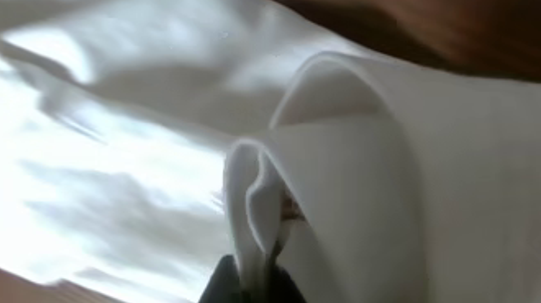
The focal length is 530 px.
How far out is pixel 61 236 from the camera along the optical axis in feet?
0.65

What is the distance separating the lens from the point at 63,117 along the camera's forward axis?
0.18 meters

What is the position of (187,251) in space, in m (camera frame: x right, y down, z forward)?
(-0.029, 0.035, 0.191)

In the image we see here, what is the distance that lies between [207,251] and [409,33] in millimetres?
101

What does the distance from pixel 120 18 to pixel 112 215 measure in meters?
0.07

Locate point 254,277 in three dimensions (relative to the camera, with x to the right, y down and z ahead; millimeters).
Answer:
(-2, 20, 87)

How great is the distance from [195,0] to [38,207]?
95 millimetres

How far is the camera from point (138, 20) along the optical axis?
6.89 inches

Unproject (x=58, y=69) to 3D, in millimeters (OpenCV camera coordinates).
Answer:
(-71, -28, 175)

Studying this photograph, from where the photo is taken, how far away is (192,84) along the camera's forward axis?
0.18 m

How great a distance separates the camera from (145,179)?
7.24 inches

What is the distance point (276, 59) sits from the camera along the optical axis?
0.564ft

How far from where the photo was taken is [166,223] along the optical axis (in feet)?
0.62

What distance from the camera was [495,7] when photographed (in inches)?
6.34

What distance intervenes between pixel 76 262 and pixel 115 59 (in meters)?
0.08

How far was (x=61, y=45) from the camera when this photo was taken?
175 millimetres

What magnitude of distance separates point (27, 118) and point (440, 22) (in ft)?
0.46
